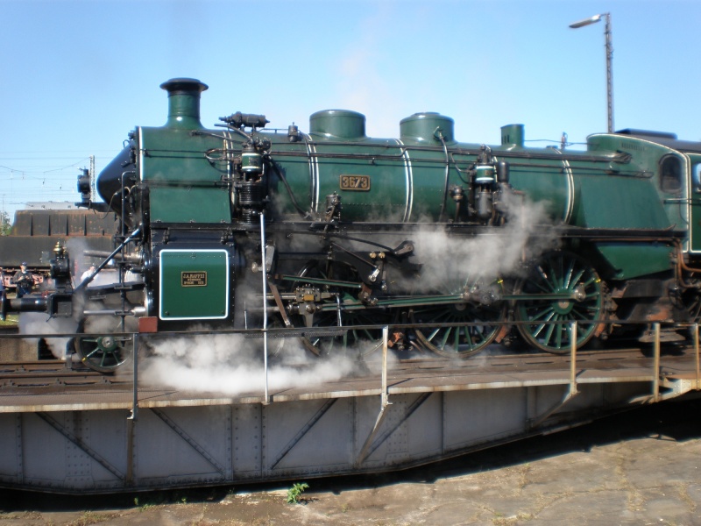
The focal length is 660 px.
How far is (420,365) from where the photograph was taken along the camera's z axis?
28.8 ft

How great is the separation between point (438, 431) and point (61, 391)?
4365 mm

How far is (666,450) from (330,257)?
524 cm

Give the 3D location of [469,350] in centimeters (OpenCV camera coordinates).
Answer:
(167, 123, 930)

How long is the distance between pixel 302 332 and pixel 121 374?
2.53 meters

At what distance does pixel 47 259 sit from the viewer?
30.7 feet

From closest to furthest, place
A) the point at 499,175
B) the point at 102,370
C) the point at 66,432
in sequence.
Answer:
1. the point at 66,432
2. the point at 102,370
3. the point at 499,175

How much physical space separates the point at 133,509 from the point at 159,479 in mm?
488

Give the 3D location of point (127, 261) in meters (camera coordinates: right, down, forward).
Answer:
(-2.82, -0.02, 8.36)

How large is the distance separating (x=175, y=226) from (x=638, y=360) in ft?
22.3

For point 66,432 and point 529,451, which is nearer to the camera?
point 66,432

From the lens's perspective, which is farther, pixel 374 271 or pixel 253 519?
pixel 374 271

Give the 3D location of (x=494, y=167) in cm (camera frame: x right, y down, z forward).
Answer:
(208, -139, 954)

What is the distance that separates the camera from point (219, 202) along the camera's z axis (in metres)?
8.30

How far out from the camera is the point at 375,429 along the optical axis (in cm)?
724

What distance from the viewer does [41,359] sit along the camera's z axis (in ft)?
32.8

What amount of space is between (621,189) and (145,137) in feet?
23.6

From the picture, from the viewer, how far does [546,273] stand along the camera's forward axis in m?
10.2

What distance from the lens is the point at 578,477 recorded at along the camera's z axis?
8180 millimetres

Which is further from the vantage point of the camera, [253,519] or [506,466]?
[506,466]

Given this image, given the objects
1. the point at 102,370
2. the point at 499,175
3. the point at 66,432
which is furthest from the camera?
the point at 499,175

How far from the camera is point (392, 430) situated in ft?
25.7

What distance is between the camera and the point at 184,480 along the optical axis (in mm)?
7172
